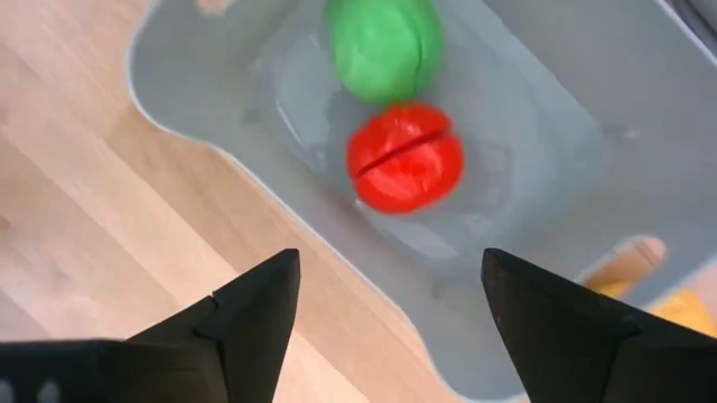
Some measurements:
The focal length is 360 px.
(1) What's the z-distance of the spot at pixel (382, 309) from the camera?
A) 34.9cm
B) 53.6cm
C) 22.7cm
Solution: C) 22.7cm
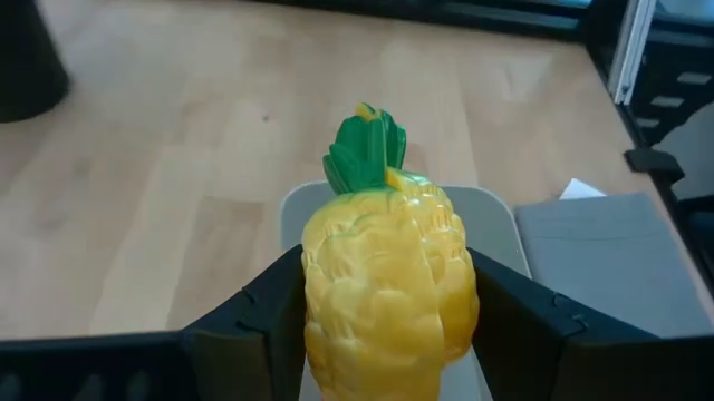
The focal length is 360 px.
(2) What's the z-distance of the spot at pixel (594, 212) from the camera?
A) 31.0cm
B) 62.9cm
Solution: A) 31.0cm
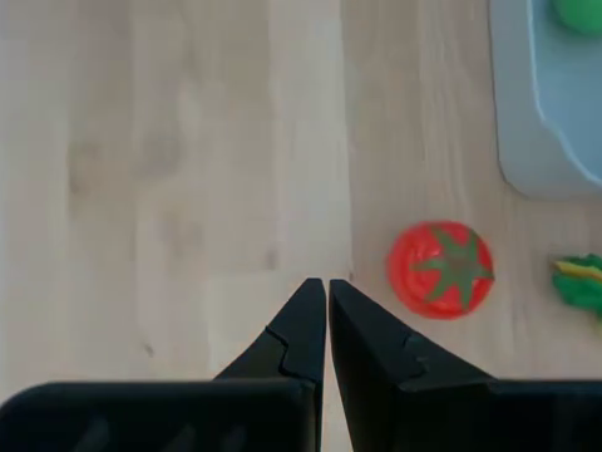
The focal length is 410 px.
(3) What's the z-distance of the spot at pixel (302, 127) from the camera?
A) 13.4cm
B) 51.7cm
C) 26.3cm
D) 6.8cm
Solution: C) 26.3cm
